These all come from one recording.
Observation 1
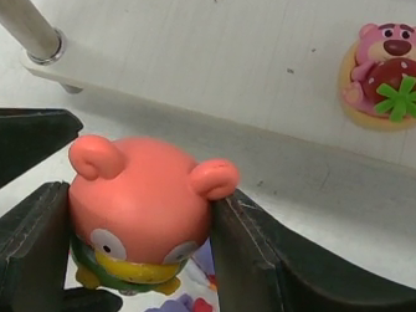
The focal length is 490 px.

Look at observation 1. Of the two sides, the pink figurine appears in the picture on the left.
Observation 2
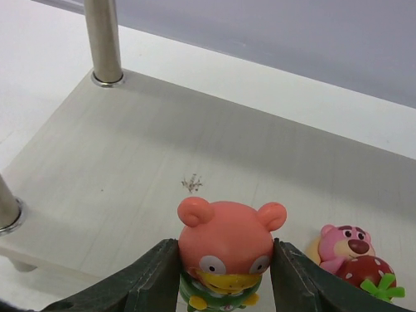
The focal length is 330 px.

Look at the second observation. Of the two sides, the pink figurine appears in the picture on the right.
